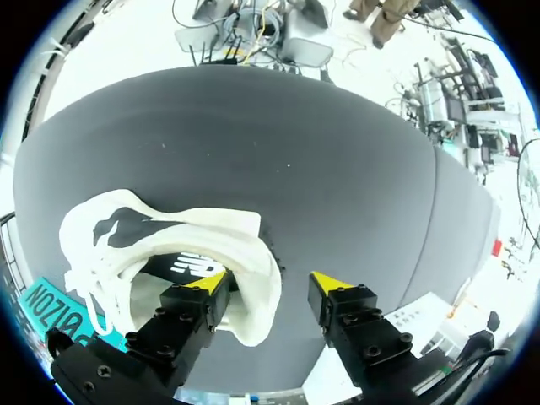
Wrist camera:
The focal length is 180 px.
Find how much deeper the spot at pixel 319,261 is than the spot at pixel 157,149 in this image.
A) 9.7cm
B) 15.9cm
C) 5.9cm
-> C
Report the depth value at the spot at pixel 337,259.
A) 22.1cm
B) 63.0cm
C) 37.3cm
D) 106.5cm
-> A
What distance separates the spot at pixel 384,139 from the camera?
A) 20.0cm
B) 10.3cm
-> A
